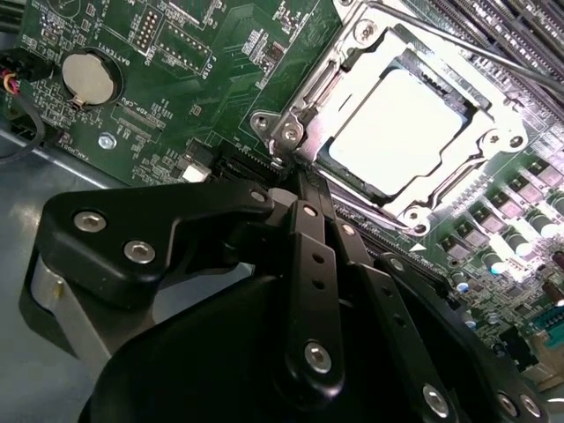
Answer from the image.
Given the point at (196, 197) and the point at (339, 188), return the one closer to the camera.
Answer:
the point at (196, 197)
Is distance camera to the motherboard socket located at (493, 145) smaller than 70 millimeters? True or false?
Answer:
false
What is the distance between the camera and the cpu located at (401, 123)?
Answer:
140 millimeters
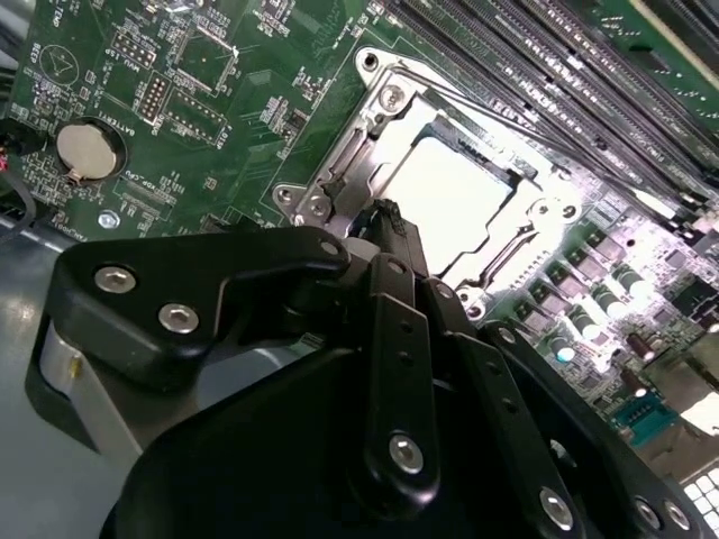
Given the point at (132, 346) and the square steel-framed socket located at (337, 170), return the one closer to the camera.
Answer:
the point at (132, 346)
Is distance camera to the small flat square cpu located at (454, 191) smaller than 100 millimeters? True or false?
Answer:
false
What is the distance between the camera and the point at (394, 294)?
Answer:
107 millimeters
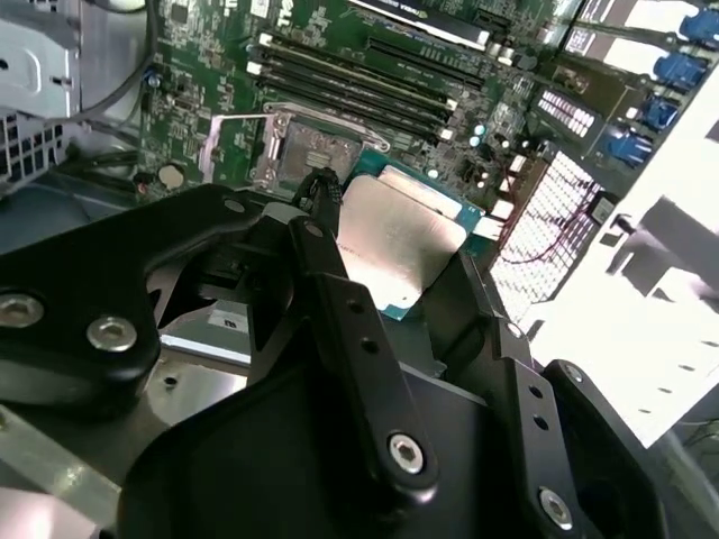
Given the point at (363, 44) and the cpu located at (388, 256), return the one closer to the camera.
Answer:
the cpu located at (388, 256)
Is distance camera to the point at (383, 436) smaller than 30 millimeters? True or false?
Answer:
false
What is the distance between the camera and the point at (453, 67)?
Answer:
327 millimeters
